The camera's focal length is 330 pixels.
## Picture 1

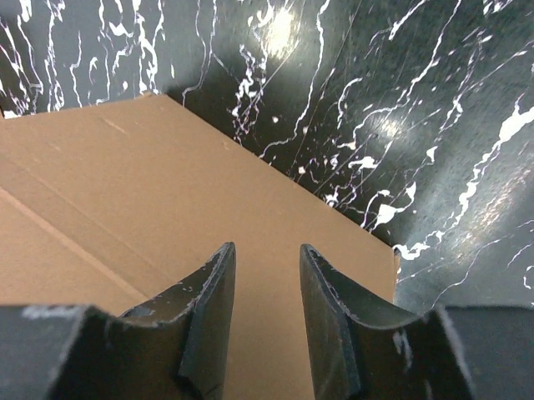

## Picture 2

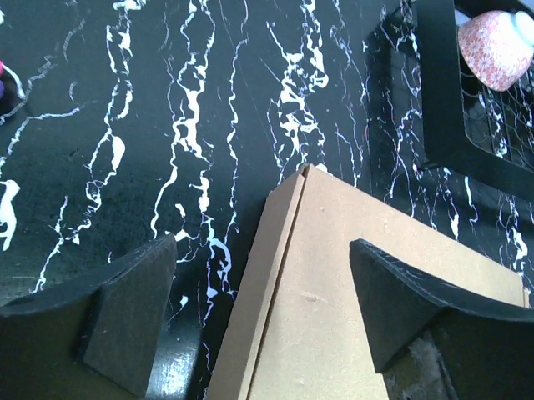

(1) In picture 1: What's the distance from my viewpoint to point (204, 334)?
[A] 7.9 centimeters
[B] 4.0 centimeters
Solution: A
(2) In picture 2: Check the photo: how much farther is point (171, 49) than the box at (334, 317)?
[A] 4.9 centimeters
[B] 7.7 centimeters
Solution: B
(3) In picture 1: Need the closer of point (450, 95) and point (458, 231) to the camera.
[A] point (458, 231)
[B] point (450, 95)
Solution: B
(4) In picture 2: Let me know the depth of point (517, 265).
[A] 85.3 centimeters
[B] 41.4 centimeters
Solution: B
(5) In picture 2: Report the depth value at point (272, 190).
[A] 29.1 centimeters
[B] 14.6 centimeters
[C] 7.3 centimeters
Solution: A
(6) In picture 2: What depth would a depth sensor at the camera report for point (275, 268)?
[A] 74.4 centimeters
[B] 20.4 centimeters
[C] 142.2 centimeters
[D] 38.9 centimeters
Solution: B
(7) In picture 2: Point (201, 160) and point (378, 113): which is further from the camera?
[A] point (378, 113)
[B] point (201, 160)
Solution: A
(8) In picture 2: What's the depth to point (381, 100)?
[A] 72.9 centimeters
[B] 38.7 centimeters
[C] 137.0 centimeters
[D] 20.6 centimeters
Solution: B
